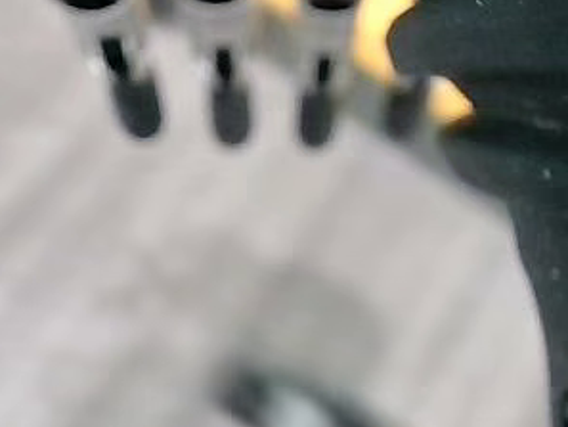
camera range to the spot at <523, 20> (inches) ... 2.6
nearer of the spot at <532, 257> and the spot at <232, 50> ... spot at <532, 257>
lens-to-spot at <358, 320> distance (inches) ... 25.0
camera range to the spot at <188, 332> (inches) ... 24.1
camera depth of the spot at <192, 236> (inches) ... 25.7
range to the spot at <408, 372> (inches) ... 24.4
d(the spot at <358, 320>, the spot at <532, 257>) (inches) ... 22.2
